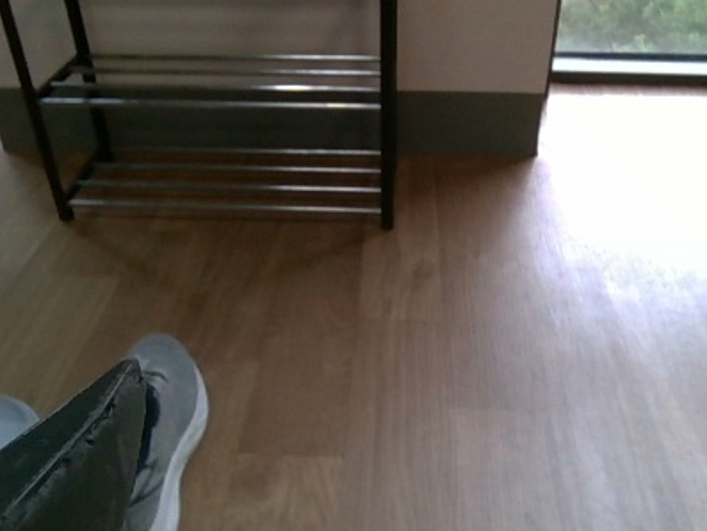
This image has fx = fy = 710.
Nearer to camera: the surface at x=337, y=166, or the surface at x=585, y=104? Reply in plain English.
I'd say the surface at x=337, y=166.
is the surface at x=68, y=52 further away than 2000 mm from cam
no
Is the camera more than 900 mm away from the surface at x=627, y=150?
yes
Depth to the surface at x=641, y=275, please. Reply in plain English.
The depth is 946 mm.
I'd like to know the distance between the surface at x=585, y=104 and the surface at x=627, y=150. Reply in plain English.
The distance is about 213 mm.
